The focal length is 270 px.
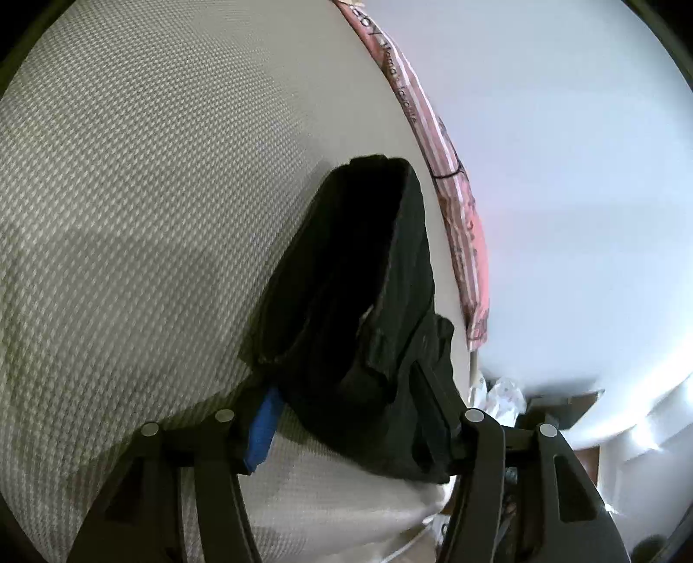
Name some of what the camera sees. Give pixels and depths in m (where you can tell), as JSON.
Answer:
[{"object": "bunched black waistband", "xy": [368, 303]}, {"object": "pale wall", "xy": [563, 173], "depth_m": 0.488}]

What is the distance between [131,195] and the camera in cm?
6.8

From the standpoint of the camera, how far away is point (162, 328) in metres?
0.079

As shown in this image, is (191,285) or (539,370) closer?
(191,285)

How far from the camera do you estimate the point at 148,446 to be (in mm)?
54

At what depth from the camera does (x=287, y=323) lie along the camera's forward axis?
0.122 metres

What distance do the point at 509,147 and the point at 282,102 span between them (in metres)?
0.636

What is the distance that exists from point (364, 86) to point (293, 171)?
218 millimetres

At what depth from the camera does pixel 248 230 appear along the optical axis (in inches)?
4.79

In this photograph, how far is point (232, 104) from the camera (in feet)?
0.353

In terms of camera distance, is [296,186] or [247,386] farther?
[296,186]

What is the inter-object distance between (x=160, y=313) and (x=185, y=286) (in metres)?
0.015

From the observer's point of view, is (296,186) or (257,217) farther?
(296,186)

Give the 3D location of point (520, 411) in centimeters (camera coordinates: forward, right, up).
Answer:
(139.4, 116.2, -80.0)

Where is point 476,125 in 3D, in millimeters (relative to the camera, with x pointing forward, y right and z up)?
(507, 316, 412)

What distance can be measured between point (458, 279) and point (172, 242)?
2.255ft

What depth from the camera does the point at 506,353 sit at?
3.800 feet

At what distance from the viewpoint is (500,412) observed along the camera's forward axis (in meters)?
1.256
